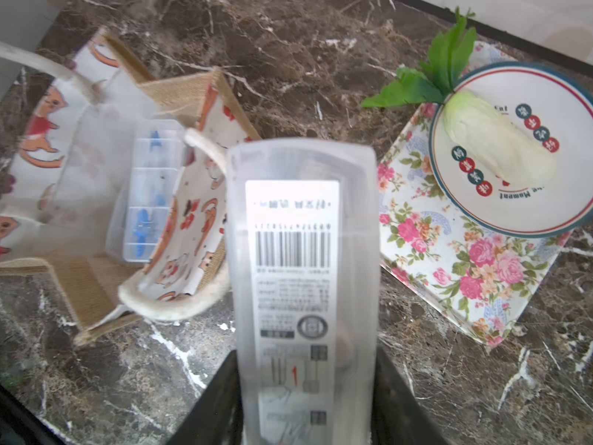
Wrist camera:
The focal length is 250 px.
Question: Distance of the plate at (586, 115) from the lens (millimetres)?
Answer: roughly 268 millimetres

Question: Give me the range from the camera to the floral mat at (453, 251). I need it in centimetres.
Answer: roughly 29.2 centimetres

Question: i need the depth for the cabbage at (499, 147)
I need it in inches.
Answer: roughly 10.2 inches

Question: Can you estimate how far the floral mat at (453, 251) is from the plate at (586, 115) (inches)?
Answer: roughly 8.0 inches

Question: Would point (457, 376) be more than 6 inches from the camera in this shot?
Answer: yes

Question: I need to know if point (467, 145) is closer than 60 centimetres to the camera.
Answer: yes

